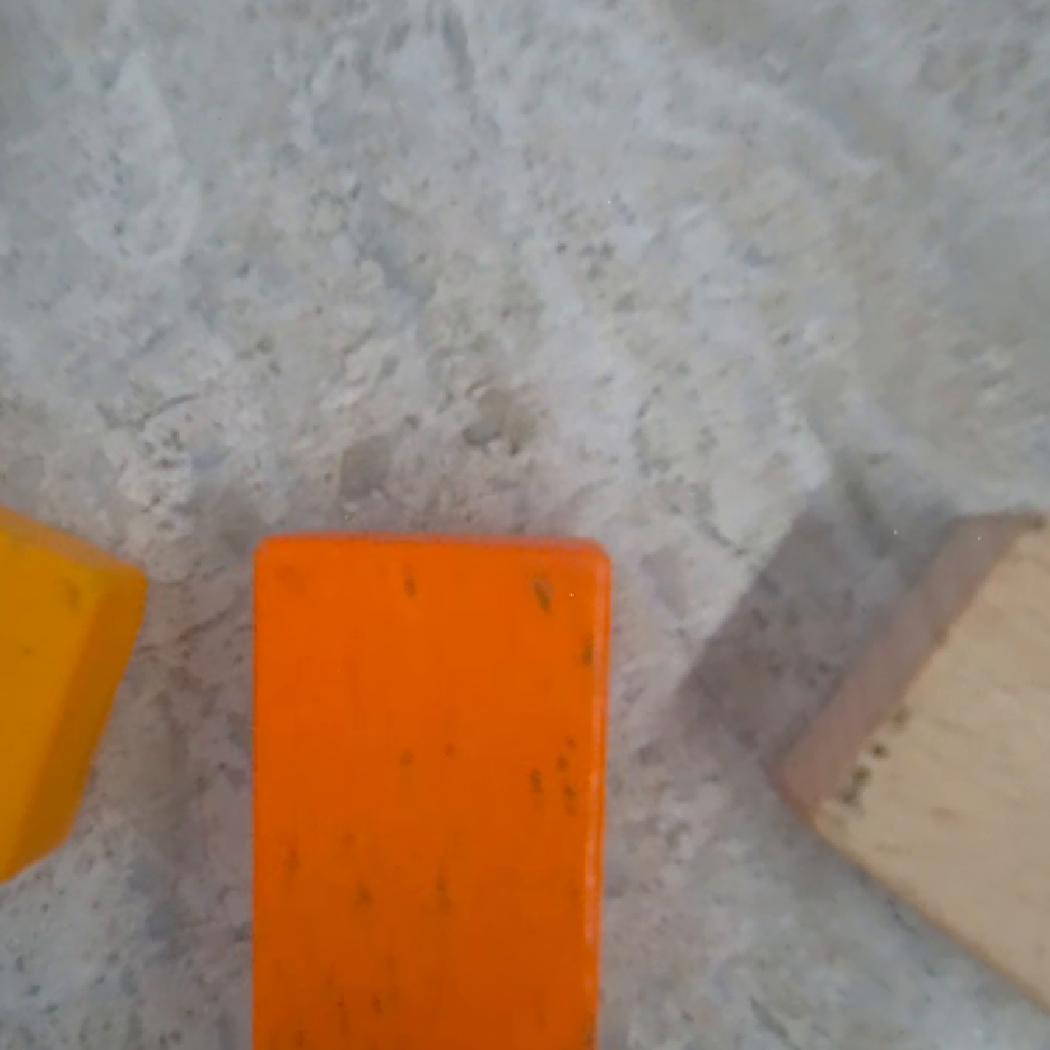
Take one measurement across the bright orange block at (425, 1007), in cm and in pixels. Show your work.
Actual size ≈ 2.8 cm
Edges: (254, 1007), (597, 1009)
Size in the image = √((597 - 254)² + (1009 - 1007)²) = 343 px
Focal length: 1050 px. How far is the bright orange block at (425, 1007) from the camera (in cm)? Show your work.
Distance from the camera = focal length · actual size / size in the image = 1050 · 2.8 / 343 = 8.6 cm
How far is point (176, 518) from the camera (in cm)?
10.2
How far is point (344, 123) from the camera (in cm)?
9.8
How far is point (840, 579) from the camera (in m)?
0.09
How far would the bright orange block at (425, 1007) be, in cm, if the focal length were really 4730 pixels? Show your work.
Distance from the camera = focal length · actual size / size in the image = 4730 · 2.8 / 343 = 38.6 cm
